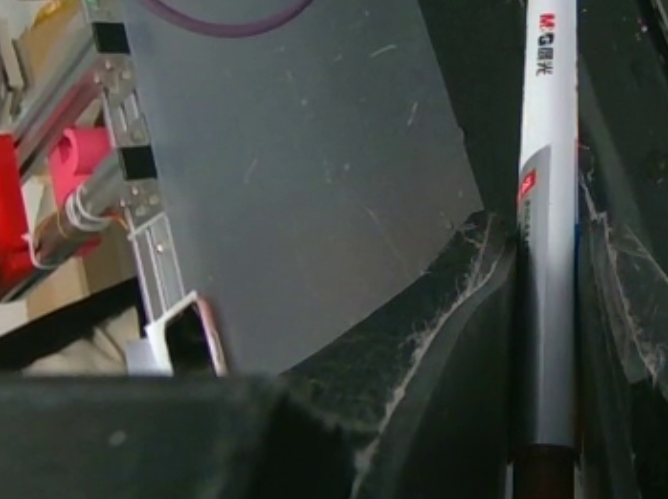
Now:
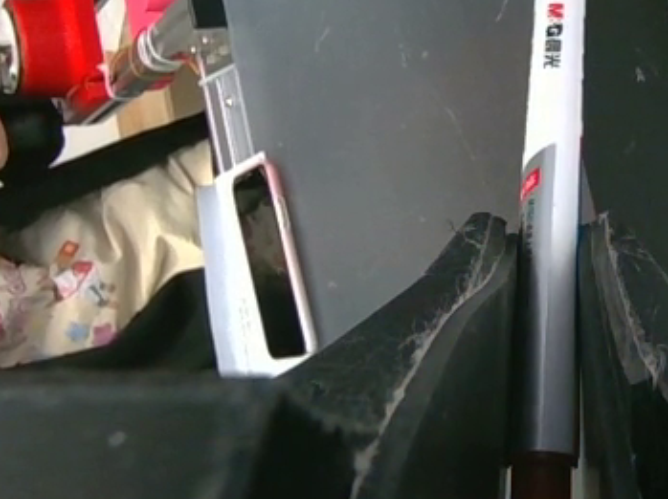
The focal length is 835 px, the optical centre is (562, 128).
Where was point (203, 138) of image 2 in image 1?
[129, 302]
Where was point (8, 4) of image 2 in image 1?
out of view
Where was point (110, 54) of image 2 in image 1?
[34, 223]
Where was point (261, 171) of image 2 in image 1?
[194, 308]
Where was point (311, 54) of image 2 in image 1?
[239, 188]
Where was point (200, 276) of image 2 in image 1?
hidden
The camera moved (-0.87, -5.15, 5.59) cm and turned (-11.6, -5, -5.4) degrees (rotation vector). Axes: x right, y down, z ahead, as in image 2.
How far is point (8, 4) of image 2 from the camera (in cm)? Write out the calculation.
In image 1: out of view, so can't triangulate
Depth by eye ≈ 85.2 cm
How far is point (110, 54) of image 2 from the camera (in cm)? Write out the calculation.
In image 1: (34, 223)
Lens distortion: too large to triangulate
Depth by eye ≈ 85.9 cm
